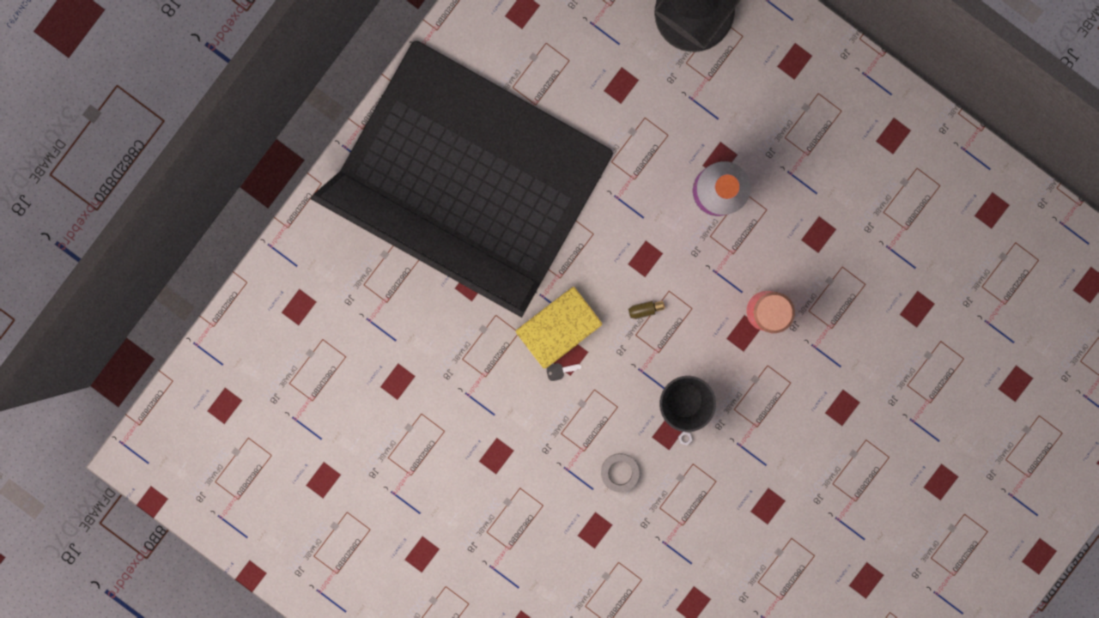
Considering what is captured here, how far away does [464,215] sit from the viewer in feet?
11.91

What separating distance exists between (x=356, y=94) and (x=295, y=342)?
80.7 centimetres

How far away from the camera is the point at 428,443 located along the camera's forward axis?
11.971ft

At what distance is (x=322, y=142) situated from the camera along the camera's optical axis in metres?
4.36

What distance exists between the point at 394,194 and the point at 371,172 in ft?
0.14

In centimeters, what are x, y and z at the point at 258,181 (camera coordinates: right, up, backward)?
(-46.0, 20.2, -435.8)

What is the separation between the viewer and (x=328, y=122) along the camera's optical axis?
4357mm

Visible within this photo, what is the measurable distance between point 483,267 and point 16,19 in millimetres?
1172

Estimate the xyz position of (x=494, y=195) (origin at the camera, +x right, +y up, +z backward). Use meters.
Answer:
(-0.073, 0.150, -3.630)

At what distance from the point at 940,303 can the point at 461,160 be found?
2.168 feet

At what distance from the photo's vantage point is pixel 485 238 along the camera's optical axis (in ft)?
11.91

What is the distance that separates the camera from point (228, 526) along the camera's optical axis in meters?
3.65

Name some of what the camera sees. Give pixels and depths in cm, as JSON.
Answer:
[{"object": "laptop", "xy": [466, 178], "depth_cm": 363.0}, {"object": "sponge", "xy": [558, 327], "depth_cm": 360.7}]

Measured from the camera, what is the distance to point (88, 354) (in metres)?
4.08

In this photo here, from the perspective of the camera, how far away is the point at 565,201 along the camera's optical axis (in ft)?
11.91
